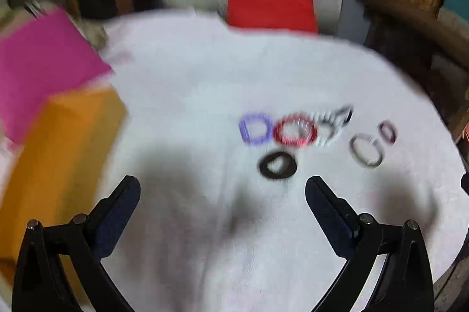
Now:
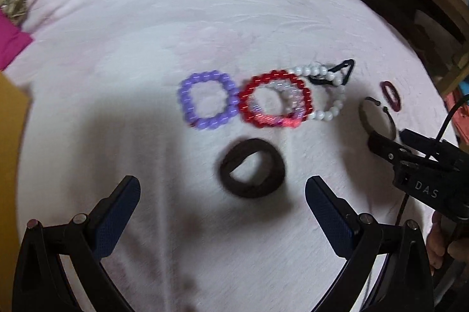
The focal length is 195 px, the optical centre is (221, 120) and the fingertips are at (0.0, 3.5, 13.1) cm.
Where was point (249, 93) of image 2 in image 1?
[280, 126]
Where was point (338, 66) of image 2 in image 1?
[341, 112]
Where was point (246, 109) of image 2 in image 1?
[278, 135]
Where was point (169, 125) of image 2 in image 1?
[231, 140]
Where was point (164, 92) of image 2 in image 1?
[228, 122]
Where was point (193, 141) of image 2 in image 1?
[245, 150]
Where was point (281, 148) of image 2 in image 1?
[296, 159]
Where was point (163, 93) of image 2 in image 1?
[227, 122]
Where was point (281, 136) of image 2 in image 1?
[297, 152]
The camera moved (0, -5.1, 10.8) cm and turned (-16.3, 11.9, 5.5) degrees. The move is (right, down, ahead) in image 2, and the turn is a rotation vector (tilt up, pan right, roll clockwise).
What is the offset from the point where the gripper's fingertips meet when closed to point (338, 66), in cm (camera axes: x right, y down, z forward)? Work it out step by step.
Match in image 1: (341, 112)
Lens distortion: too large to triangulate
Estimated depth ≈ 17.2 cm
Right of the camera ≈ 12.3 cm
Down from the camera ≈ -5.7 cm
From the fingertips = (right, down, depth) - fingertips = (12.3, -5.7, 17.2) - (0.0, 3.5, 13.1) = (12.3, -9.2, 4.1) cm
Between the fingers? no
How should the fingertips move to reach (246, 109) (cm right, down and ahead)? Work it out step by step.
Match in image 1: (278, 135)
Lens distortion: small
With the camera's turn undone = (278, 135) rotated by (16.3, -11.9, -5.5) degrees = (235, 76)
Parallax in y = 76 - 109 = -33 px
Pixels from centre = 76 - 120 = -44 px
Depth = (focal length * move down - pixels from centre * move ahead) / parallax = (195 * (-5.1) - (-44) * 10.8) / (-33) = (-994.5 - (-475.2)) / (-33) = -519.3 / (-33) = 15.7 cm
Right of the camera = (x - centre x) * depth / focal length = (246 - 221) * 15.7 / 195 = 2.0 cm
Down from the camera = (y - centre y) * depth / focal length = (109 - 120) * 15.7 / 195 = -0.9 cm
From the fingertips = (right, down, depth) - fingertips = (2.0, -0.9, 15.7) - (0.0, 3.5, 13.1) = (2.0, -4.4, 2.6) cm
Between the fingers? no
